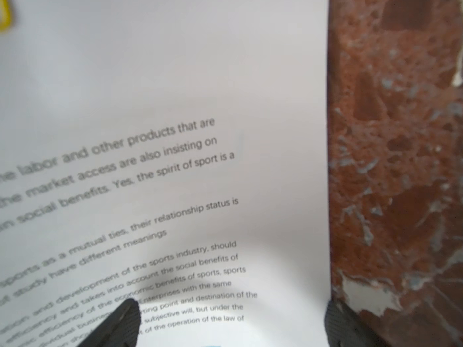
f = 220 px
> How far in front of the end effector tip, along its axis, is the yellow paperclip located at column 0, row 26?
1.5 cm
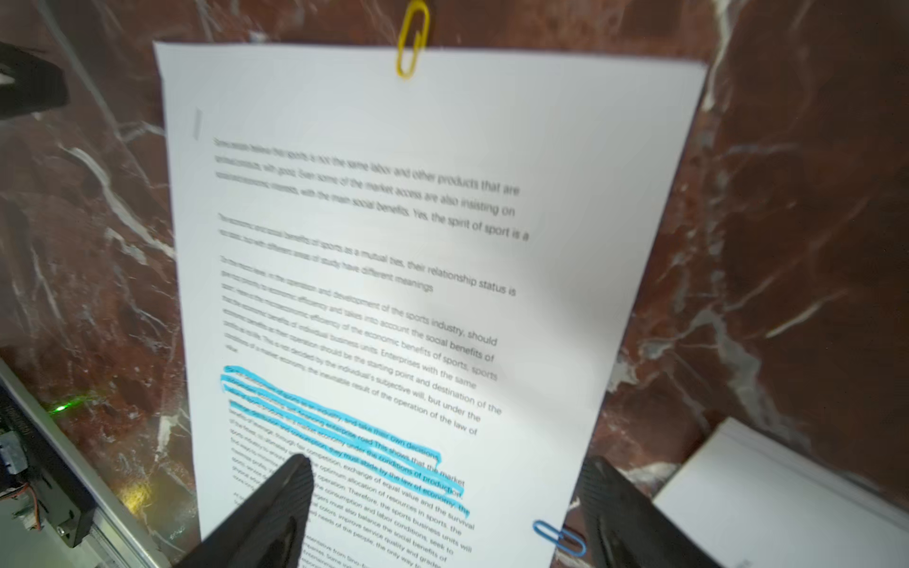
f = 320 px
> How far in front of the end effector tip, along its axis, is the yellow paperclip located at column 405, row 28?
7.0 cm
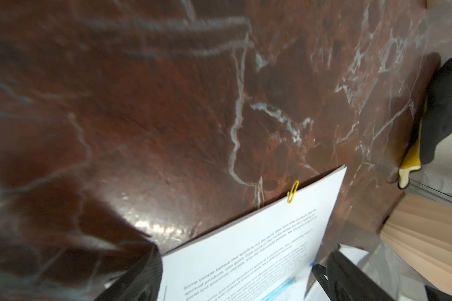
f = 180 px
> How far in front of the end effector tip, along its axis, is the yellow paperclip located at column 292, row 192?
6.2 cm
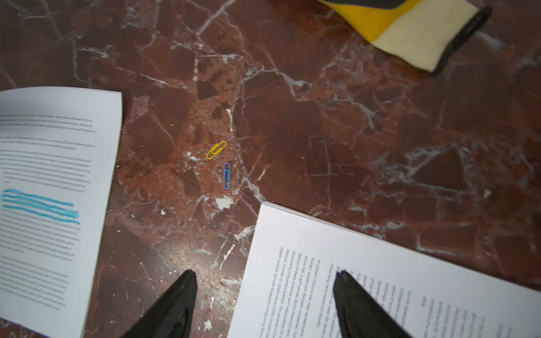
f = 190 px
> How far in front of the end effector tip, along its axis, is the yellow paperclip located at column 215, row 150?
14.8 cm
